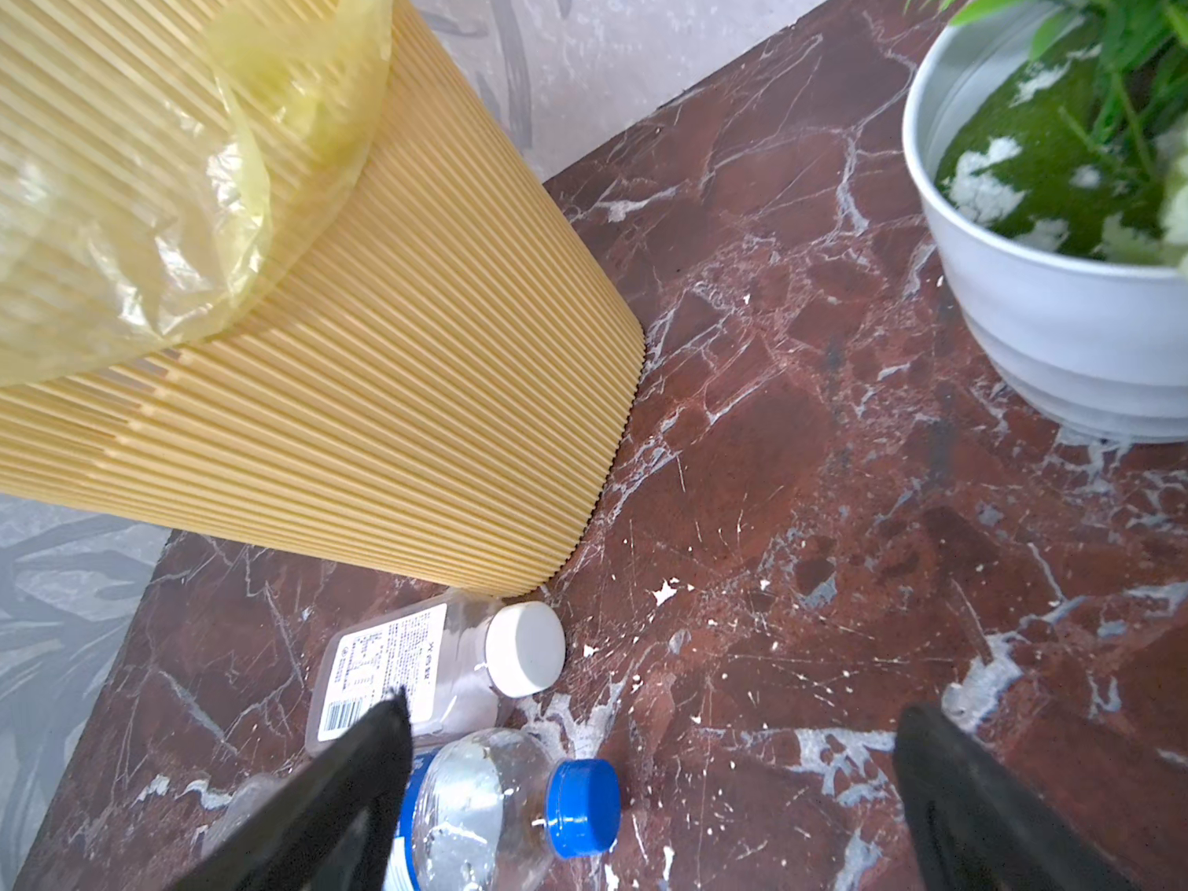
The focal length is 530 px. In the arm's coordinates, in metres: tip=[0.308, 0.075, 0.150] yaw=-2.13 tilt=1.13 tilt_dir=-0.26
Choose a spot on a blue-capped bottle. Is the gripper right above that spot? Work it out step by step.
Blue-capped bottle: at (482, 813)
Spot straight below the gripper: (845, 758)
Offset right in the image ≈ -0.131 m
Offset up in the image ≈ -0.016 m
Image right, in the arm's axes = (cos(yaw), sin(yaw)) = (cos(-2.13), sin(-2.13)) = (-0.531, -0.848)
Image up, in the arm's axes = (-sin(yaw), cos(yaw)) = (0.848, -0.531)
Move = offset right × image right + offset up × image up = -0.131 × (-0.531, -0.848) + (-0.016) × (0.848, -0.531) = (0.056, 0.120) m
Goal = tip + move = (0.308, 0.075) + (0.056, 0.120) = (0.364, 0.195) m
Distance to move = √(0.056² + 0.120²) = 0.132 m
Lined up (within 0.02 m)? 0.132 ≥ 0.02, so no
